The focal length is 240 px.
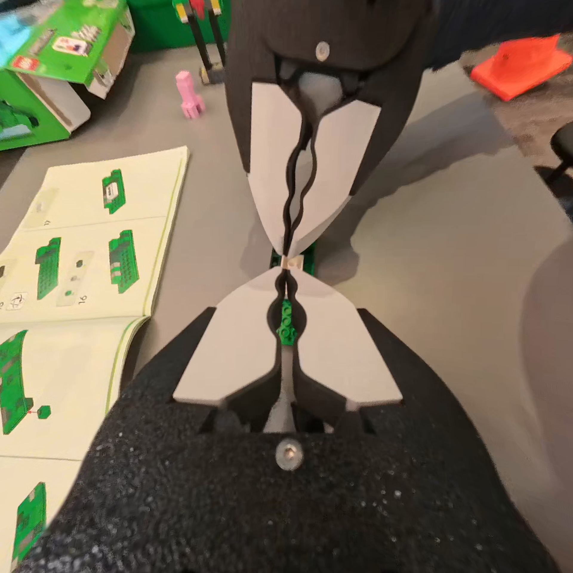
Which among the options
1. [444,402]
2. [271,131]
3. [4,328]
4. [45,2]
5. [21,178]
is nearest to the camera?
[444,402]

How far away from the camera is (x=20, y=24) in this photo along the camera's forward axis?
1.043 feet

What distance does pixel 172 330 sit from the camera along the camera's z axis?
18.4 cm

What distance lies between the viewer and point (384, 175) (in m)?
0.23

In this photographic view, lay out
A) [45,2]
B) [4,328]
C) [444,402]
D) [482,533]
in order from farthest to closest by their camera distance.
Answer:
[45,2] → [4,328] → [444,402] → [482,533]

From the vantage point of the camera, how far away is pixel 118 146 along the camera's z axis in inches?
11.86

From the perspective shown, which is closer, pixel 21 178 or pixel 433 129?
pixel 433 129

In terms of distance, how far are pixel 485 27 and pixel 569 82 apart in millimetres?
1926

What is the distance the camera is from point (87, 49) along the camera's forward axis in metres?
0.29

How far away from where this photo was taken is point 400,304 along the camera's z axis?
0.559 ft

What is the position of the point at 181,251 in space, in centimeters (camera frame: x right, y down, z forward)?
(-9.4, -3.2, 21.7)

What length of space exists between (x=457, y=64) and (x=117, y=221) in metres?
0.42

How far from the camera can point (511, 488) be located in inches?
4.80

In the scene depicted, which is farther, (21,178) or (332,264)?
(21,178)

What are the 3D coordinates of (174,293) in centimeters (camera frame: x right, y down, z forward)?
(-9.2, 0.6, 19.9)

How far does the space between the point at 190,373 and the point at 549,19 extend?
32.1 centimetres

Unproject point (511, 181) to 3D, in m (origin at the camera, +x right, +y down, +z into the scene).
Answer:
(0.190, -0.089, 0.204)

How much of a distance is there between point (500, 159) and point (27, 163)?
0.54 metres

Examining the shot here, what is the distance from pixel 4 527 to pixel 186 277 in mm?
182

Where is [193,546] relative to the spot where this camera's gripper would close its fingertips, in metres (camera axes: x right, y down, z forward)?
(-0.015, 0.050, -0.106)

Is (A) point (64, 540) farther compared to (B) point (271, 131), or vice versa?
(B) point (271, 131)

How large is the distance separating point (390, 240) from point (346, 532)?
0.615 ft

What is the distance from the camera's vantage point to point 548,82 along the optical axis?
1269 mm

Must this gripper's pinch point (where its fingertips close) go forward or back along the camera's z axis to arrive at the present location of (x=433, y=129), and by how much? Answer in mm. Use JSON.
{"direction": "forward", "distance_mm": 99}

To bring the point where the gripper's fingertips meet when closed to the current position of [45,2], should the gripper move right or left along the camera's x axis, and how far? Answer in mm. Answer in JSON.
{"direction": "left", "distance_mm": 354}

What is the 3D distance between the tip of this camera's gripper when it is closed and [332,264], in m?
0.06

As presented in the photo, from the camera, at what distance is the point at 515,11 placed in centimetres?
16.3
